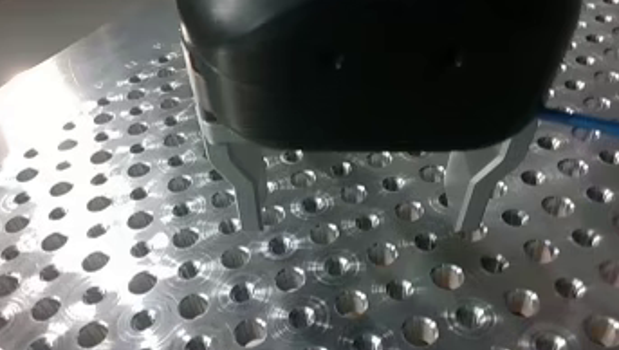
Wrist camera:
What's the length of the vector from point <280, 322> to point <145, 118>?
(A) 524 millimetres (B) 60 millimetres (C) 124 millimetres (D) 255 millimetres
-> C
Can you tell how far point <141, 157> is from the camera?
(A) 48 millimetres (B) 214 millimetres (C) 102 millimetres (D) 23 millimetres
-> B
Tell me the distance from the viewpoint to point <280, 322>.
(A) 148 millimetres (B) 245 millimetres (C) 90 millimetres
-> A
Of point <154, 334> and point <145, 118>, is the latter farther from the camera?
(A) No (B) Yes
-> B
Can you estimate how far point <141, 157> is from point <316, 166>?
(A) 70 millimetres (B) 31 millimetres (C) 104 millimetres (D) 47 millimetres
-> A
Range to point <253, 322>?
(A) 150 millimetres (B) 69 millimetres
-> A
